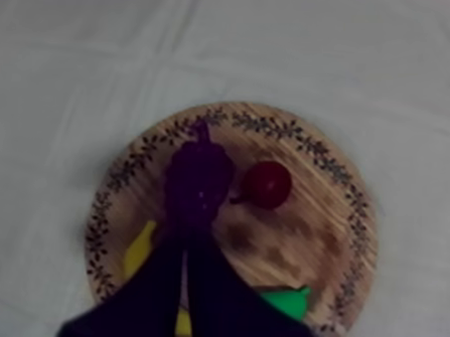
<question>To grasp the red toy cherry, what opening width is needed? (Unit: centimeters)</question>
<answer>4.7 cm.</answer>
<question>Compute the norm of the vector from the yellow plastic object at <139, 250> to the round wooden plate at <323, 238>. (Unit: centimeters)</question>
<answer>18.9 cm.</answer>
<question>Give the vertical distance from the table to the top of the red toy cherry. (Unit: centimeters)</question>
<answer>4.2 cm.</answer>
